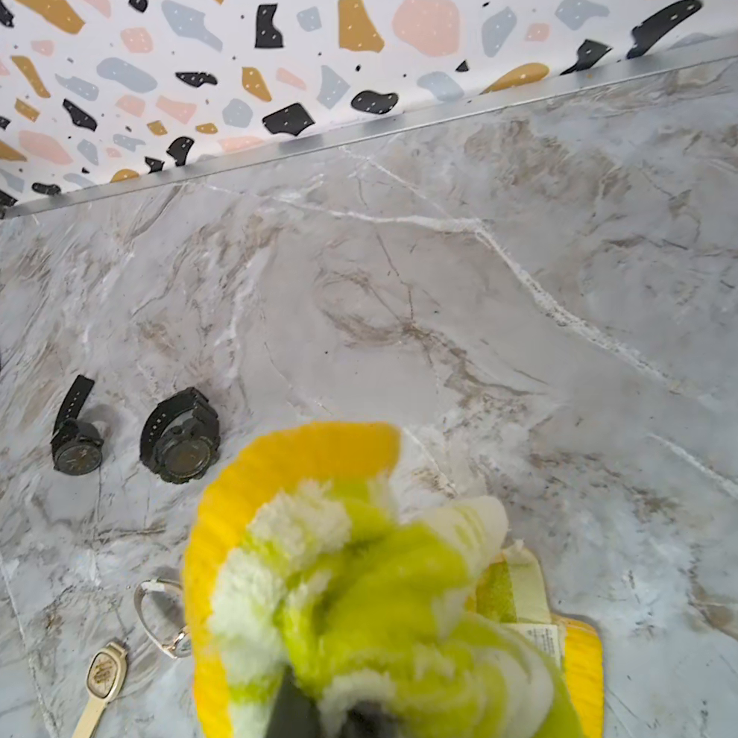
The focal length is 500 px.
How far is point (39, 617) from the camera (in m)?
0.462
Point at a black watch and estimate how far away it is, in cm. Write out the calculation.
Pixel: (79, 443)
Endpoints: (77, 376), (77, 475)
Apparent size = 475 − 376 = 99 px
True size ≈ 10.0 cm
Depth = focal length × true size / apparent size = 500 × 10.0 / 99 = 50.5 cm
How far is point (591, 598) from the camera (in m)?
0.300
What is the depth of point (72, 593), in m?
0.457
